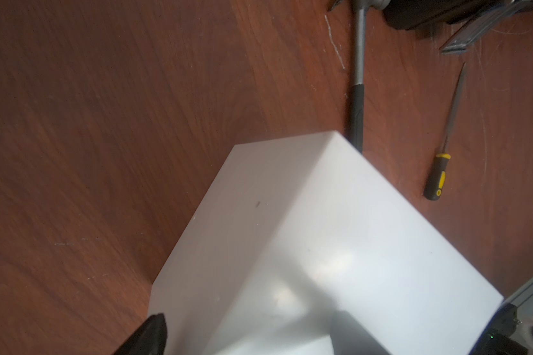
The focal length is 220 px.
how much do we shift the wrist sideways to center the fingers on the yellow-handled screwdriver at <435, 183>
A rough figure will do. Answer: Right: 260 millimetres.
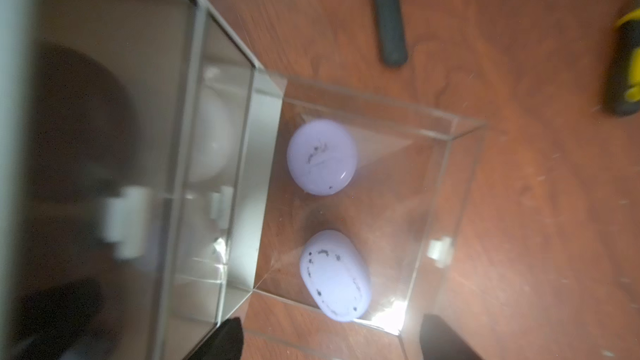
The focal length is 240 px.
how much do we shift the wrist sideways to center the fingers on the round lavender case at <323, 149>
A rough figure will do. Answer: Left: 7 millimetres.
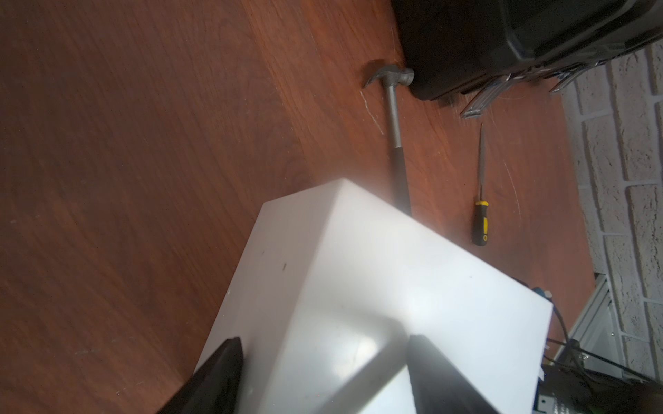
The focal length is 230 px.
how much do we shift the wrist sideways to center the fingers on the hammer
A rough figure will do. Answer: Right: 73 millimetres.
